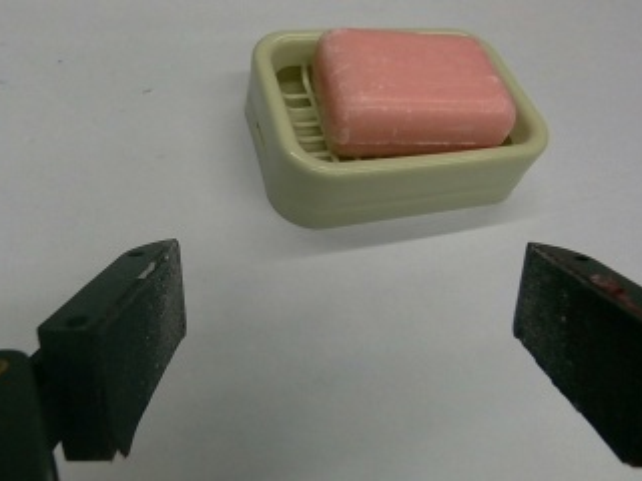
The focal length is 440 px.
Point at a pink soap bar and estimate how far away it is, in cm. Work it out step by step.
Position in the image: (412, 91)
Edges: (317, 93), (508, 93)
Apparent span = 508 - 317 = 191 px
Actual span ≈ 7.7 cm
Distance = focal length · actual span / apparent span = 440 · 7.7 / 191 = 17.7 cm
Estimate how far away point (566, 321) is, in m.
0.081
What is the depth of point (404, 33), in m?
0.184
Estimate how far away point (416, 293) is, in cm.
17.4
